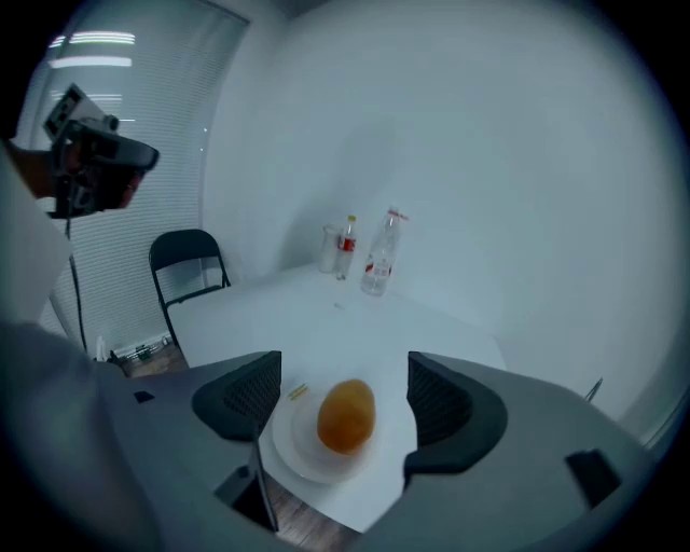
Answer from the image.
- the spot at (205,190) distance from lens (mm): 799
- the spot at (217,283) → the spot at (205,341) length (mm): 948
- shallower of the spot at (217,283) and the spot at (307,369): spot at (307,369)
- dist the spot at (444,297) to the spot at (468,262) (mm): 149
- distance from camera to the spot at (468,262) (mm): 474
